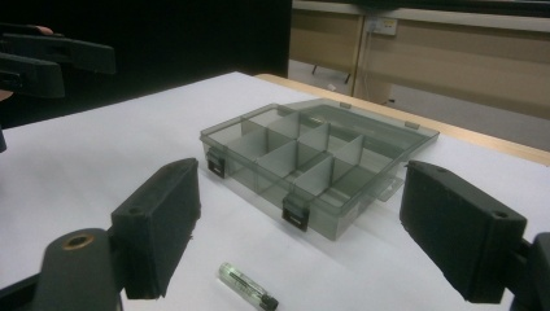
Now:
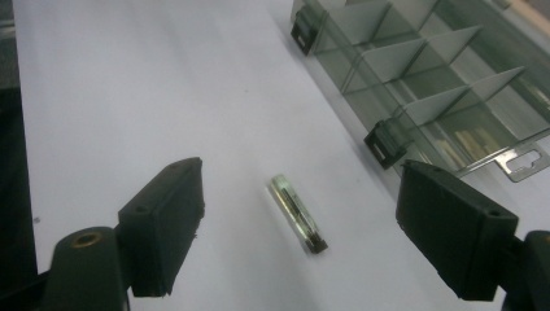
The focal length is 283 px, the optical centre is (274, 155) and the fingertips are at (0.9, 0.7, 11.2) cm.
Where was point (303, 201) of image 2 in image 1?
[248, 276]
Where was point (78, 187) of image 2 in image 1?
out of view
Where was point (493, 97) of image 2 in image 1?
[362, 159]
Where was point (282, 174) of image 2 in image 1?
[226, 262]
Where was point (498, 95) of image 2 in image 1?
[364, 156]
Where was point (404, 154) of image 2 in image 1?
[309, 213]
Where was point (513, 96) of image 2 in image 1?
[373, 154]
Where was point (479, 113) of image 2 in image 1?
[360, 171]
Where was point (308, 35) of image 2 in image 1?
[219, 164]
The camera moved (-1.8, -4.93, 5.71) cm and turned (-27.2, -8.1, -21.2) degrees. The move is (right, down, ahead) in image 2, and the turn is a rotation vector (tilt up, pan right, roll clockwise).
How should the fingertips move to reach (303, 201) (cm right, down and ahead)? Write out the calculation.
Match in image 1: (248, 276)
Lens distortion: small
With the camera's turn undone = (248, 276) rotated by (27.2, 8.1, 21.2) degrees = (274, 128)
Disparity in y = 128 - 201 = -73 px
Pixels from centre = 128 - 155 = -27 px
Depth = (focal length * move down - pixels from centre * move ahead) / disparity = (283 * (-4.93) - (-27) * 5.71) / (-73) = (-1395.19 - (-154.17)) / (-73) = -1241.02 / (-73) = 17.0 cm
Right of the camera = (x - centre x) * depth / focal length = (303 - 274) * 17.0 / 283 = 1.7 cm
Down from the camera = (y - centre y) * depth / focal length = (201 - 155) * 17.0 / 283 = 2.8 cm
From the fingertips = (right, down, depth) - fingertips = (1.7, 2.8, 17.0) - (0.9, 0.7, 11.2) = (0.8, 2.1, 5.8) cm
Would closing now pinch that exact spot? no
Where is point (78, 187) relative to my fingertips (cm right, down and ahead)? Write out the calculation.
Match in image 1: out of view, so can't triangulate
Depth ~ 16.2 cm
Right of the camera = (x - centre x) * depth / focal length = (78 - 274) * 16.2 / 283 = -11.2 cm
Down from the camera = (y - centre y) * depth / focal length = (187 - 155) * 16.2 / 283 = 1.8 cm
From the fingertips = (right, down, depth) - fingertips = (-11.2, 1.8, 16.2) - (0.9, 0.7, 11.2) = (-12.1, 1.1, 5.0) cm
Would closing now pinch that exact spot? no
